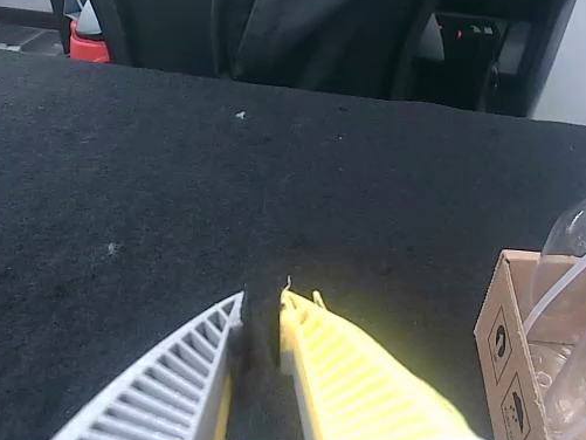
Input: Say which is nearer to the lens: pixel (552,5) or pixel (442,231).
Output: That would be pixel (442,231).
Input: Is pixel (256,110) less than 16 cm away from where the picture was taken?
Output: No
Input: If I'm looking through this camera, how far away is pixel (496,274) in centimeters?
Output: That's 21.9 cm.
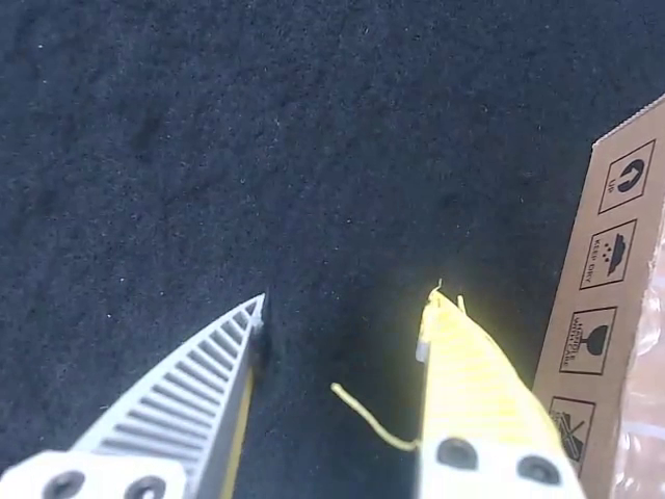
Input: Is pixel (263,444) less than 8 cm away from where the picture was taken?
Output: No
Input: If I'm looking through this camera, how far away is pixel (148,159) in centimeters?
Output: That's 18.3 cm.
